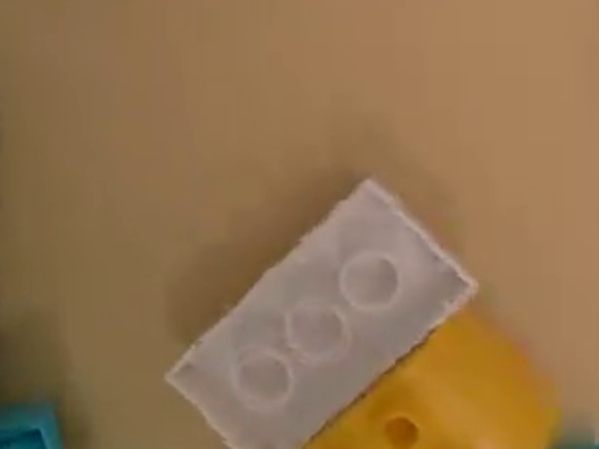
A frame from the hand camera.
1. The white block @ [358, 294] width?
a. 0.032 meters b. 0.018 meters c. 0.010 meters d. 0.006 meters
a. 0.032 meters
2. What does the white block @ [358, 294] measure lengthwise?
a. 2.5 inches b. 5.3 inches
a. 2.5 inches
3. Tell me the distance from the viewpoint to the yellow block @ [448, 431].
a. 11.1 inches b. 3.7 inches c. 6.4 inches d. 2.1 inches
c. 6.4 inches
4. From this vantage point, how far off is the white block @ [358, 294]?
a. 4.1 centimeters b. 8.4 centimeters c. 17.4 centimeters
c. 17.4 centimeters
